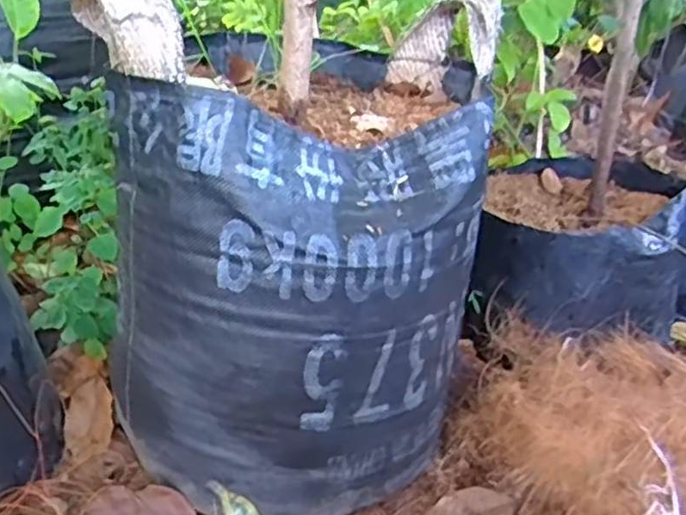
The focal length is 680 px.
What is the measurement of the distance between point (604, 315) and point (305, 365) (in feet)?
1.32

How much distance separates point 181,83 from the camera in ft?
1.69

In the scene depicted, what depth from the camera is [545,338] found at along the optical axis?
2.722ft

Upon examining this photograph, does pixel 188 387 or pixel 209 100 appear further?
pixel 188 387

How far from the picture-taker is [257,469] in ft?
2.05

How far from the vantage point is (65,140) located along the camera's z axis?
31.35 inches

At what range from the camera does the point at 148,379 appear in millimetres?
631

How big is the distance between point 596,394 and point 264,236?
1.546 ft

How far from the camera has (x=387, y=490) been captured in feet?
2.29

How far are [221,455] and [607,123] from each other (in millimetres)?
557

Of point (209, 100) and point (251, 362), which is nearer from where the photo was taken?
point (209, 100)

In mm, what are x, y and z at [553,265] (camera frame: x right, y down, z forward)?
(233, 8, 785)

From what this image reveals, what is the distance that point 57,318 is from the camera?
29.97 inches

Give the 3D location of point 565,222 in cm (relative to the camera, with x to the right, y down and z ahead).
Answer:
(27.3, -4.5, 87.0)

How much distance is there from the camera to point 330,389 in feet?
1.95

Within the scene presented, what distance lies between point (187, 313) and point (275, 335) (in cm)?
8.0

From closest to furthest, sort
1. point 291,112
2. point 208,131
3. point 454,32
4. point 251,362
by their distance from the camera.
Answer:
point 208,131 < point 251,362 < point 291,112 < point 454,32

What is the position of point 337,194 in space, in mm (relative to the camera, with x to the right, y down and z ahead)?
(-5, -54, 571)

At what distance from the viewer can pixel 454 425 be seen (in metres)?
0.78

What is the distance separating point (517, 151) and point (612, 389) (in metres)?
0.42

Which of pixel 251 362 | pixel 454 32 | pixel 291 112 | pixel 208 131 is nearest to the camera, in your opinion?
pixel 208 131

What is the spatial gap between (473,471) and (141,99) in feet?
1.69

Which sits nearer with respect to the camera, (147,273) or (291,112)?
(147,273)
